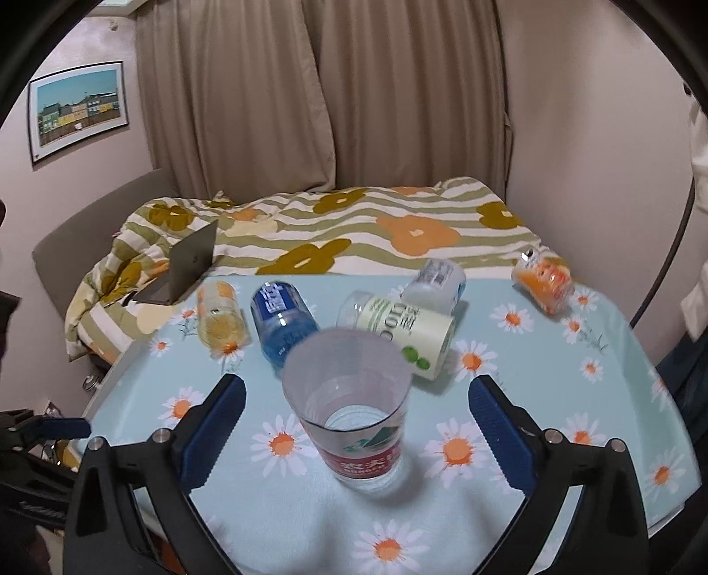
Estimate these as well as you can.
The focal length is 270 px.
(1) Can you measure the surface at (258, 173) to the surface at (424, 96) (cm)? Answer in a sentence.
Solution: The direct distance between the surface at (258, 173) and the surface at (424, 96) works out to 107 cm.
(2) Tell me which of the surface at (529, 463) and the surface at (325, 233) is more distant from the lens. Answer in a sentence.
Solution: Of the surface at (529, 463) and the surface at (325, 233), the one with the larger depth is the surface at (325, 233).
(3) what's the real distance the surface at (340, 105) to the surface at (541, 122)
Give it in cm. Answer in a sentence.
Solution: Measured in 3D, the distance from the surface at (340, 105) to the surface at (541, 122) is 100 cm.
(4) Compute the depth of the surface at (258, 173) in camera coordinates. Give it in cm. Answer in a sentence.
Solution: Looking through the camera, the surface at (258, 173) is about 145 cm away.
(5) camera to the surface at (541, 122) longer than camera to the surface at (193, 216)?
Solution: No.
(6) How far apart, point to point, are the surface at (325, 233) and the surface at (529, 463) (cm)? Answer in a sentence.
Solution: The surface at (325, 233) and the surface at (529, 463) sit about 96 cm from each other.
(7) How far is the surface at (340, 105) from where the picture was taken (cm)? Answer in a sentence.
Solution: The camera's distance to the surface at (340, 105) comes out to 117 cm.
